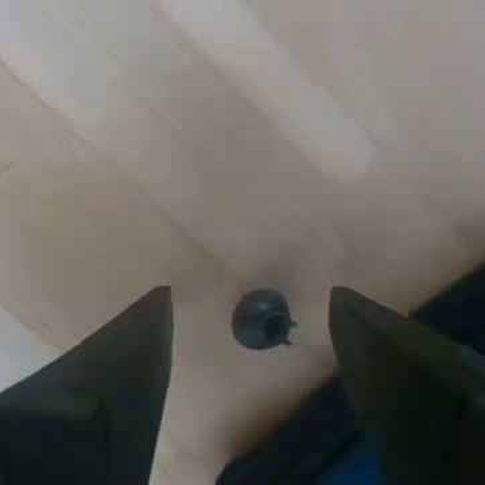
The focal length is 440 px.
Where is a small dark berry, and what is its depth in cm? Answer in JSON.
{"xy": [260, 321], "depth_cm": 10.4}
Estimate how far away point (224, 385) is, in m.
0.113
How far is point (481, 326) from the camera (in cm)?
9.3
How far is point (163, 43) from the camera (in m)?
0.092
